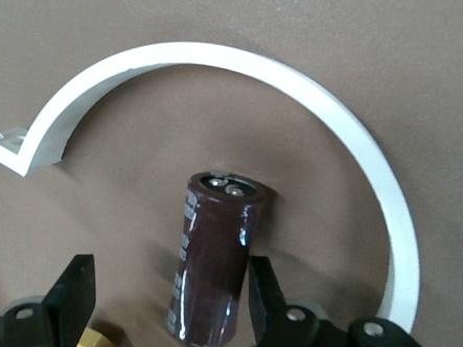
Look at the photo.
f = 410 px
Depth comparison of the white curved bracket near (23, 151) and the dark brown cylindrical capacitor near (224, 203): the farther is the white curved bracket.
